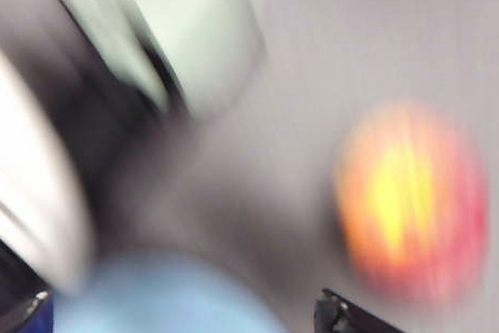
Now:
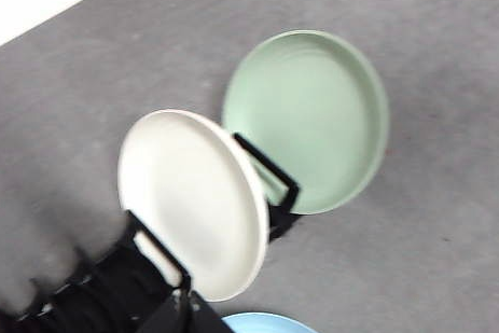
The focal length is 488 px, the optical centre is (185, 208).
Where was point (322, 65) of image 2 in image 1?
out of view
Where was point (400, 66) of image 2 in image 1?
out of view
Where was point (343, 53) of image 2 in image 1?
out of view
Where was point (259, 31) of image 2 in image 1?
out of view
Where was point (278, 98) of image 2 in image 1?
out of view
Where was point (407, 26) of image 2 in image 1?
out of view
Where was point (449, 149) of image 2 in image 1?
out of view
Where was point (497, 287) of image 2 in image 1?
out of view
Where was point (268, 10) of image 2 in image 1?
out of view
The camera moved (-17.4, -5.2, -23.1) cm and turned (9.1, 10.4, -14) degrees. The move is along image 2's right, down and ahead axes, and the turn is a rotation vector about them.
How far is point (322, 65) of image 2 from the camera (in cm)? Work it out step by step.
Same point in image 1: out of view, so can't triangulate
Depth ~ 52.5 cm
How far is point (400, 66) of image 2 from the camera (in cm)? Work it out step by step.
Same point in image 1: out of view, so can't triangulate
Depth ~ 70.6 cm
